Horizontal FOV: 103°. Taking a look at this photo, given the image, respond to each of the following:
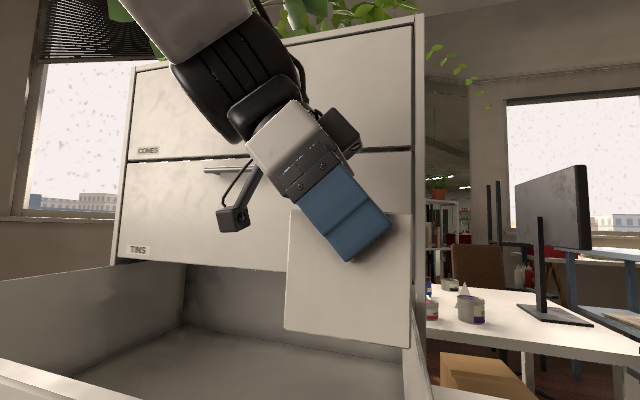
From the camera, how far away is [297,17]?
738 mm

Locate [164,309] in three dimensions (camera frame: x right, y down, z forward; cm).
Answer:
(-37.6, 26.5, 61.6)

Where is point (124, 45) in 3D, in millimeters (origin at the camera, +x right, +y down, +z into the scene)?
(-1431, -1131, 1862)

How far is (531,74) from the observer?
301.9 centimetres

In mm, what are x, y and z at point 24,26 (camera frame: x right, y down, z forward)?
(-1868, -1097, 1608)

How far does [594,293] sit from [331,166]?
12.948ft

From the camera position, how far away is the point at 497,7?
2.13 meters

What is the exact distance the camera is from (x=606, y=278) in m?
2.66

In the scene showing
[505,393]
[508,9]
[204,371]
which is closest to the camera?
[204,371]

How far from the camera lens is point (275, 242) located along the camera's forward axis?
42.2cm

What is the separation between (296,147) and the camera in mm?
181

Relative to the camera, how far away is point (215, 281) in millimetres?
648

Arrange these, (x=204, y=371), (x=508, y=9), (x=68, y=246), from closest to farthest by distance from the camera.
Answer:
(x=204, y=371) < (x=68, y=246) < (x=508, y=9)

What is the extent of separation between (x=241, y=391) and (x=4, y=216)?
6.649 feet

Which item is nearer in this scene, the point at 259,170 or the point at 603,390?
the point at 259,170

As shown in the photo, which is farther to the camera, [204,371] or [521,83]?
[521,83]

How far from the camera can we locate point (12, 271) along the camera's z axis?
4.967 feet

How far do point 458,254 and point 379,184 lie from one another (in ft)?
6.63

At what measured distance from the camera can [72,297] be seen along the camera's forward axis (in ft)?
1.44

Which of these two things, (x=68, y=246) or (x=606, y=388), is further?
(x=606, y=388)

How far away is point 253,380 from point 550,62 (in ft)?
13.07

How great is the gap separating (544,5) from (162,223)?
123.87 inches

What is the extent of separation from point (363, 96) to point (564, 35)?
330.9cm
